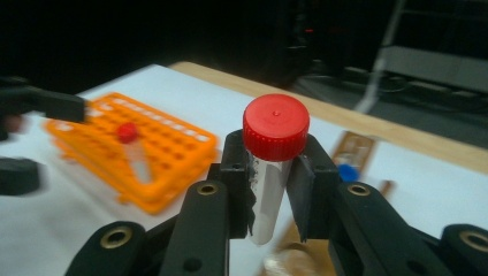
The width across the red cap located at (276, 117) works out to 20 millimetres.
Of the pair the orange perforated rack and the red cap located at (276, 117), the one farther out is the orange perforated rack.
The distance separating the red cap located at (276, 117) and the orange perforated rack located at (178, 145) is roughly 262 millimetres.
